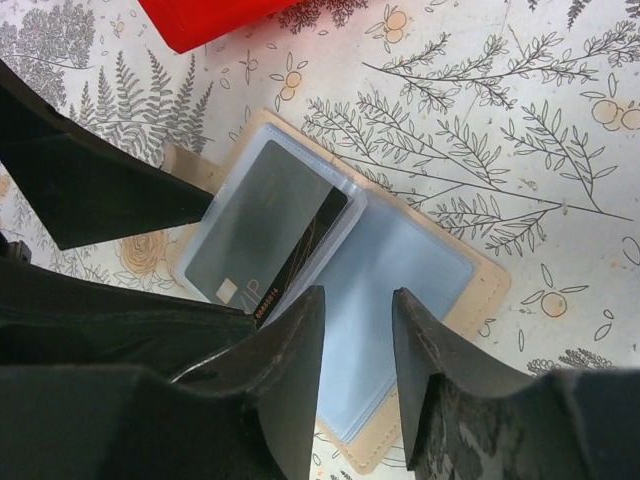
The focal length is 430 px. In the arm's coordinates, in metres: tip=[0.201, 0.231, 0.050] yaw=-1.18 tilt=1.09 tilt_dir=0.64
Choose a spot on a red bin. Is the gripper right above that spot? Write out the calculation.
Red bin: at (189, 20)
Spot straight below the gripper: (404, 301)
Error right in the picture: about -0.098 m
Error up in the picture: about 0.142 m
Picture right, in the arm's axes = (cos(yaw), sin(yaw)) = (cos(-1.18), sin(-1.18)) = (0.381, -0.925)
Picture up, in the arm's axes = (-sin(yaw), cos(yaw)) = (0.925, 0.381)
Move = error right * picture right + error up * picture up = -0.098 * (0.381, -0.925) + 0.142 * (0.925, 0.381) = (0.094, 0.145) m
Target = tip + move = (0.201, 0.231) + (0.094, 0.145) = (0.295, 0.376) m
Length of the move = sqrt(0.094^2 + 0.145^2) = 0.173 m
Lined up (within 0.02 m)? 0.173 >= 0.02, so no
